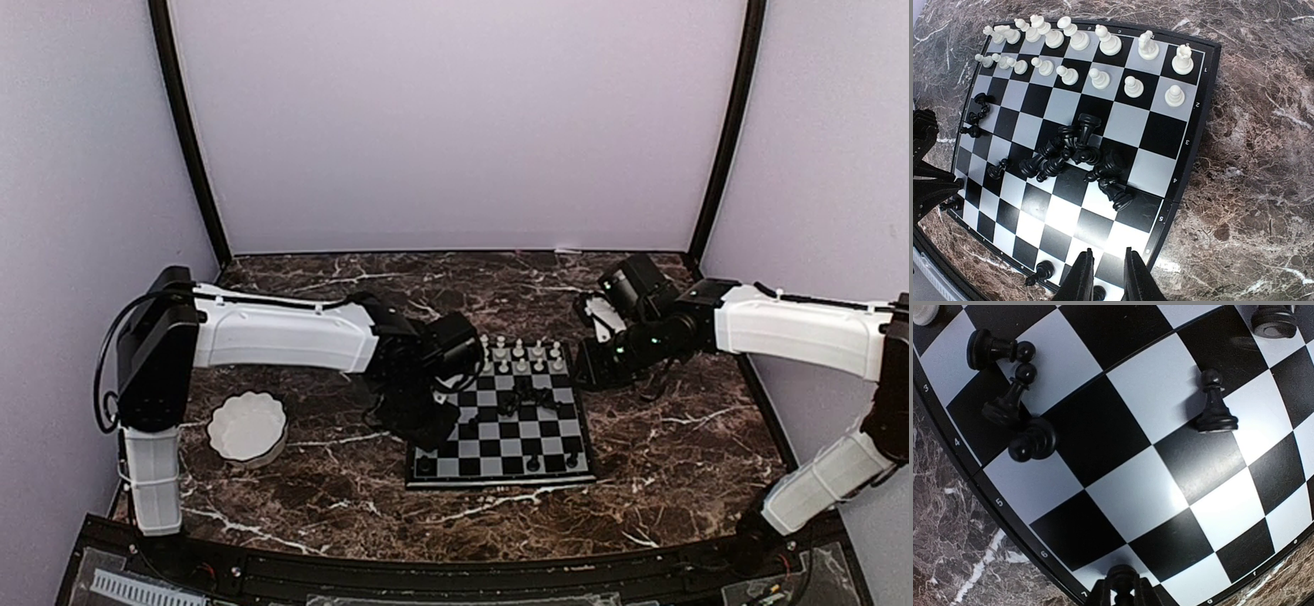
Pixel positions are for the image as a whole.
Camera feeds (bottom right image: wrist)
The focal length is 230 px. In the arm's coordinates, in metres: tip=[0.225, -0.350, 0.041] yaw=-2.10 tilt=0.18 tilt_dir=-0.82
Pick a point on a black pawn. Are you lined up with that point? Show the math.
Black pawn: pixel (1123, 573)
Going straight down, the gripper lands at: (1121, 573)
Offset right in the image ≈ 0.001 m
Offset up in the image ≈ 0.005 m
Image right, in the arm's axes = (cos(yaw), sin(yaw)) = (cos(-2.10), sin(-2.10)) = (-0.505, -0.863)
Image up, in the arm's axes = (-sin(yaw), cos(yaw)) = (0.863, -0.505)
Move = offset right × image right + offset up × image up = 0.001 × (-0.505, -0.863) + 0.005 × (0.863, -0.505) = (0.004, -0.003) m
Goal = tip + move = (0.225, -0.350) + (0.004, -0.003) = (0.229, -0.353) m
Length of the move = √(0.004² + (-0.003)²) = 0.005 m
Lined up (within 0.02 m)? 0.005 < 0.02, so yes
